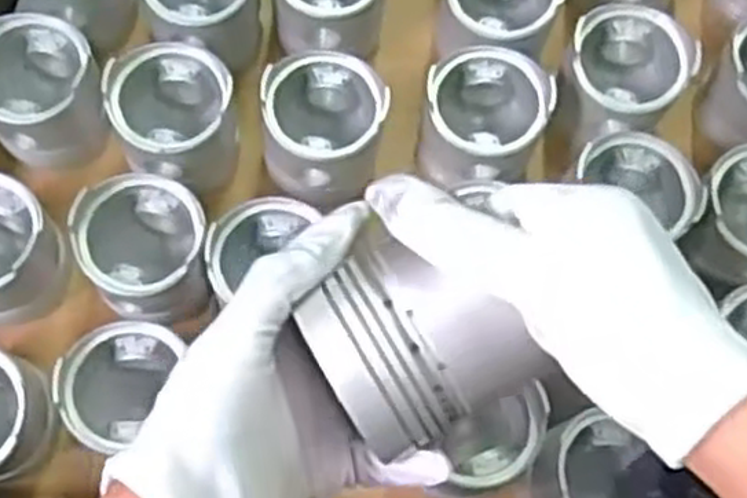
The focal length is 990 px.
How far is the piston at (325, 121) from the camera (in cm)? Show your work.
Edge pixels: (325, 52), (325, 211)
Physical size ≈ 11.4 cm
Size in the image = 211 − 52 = 159 px
Distance = focal length × physical size / size in the image = 990 × 11.4 / 159 = 71.0 cm
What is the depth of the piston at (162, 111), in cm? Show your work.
Edge pixels: (195, 46), (196, 194)
Physical size ≈ 10.6 cm
Size in the image = √((196 − 195)² + (194 − 46)²) = 148 px
Distance = focal length × physical size / size in the image = 990 × 10.6 / 148 = 70.9 cm
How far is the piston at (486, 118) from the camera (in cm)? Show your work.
Edge pixels: (486, 47), (486, 180)
Physical size ≈ 9.6 cm
Size in the image = 180 − 47 = 133 px
Distance = focal length × physical size / size in the image = 990 × 9.6 / 133 = 71.5 cm
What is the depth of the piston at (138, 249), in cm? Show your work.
Edge pixels: (139, 173), (139, 320)
Physical size ≈ 10.0 cm
Size in the image = 320 − 173 = 147 px
Distance = focal length × physical size / size in the image = 990 × 10.0 / 147 = 67.3 cm
